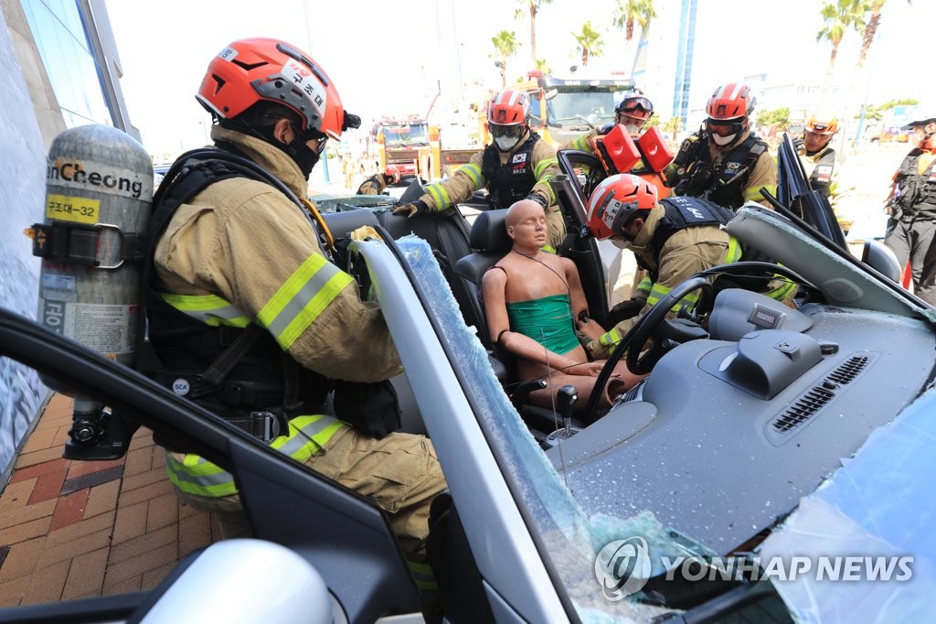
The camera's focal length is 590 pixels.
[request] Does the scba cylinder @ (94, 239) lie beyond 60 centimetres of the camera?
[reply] Yes
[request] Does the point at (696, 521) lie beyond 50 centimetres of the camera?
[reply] Yes
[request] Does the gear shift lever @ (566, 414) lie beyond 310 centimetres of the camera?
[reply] No
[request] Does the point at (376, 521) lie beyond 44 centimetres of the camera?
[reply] Yes
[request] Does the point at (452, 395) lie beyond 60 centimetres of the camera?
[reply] Yes
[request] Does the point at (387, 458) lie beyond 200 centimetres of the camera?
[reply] No
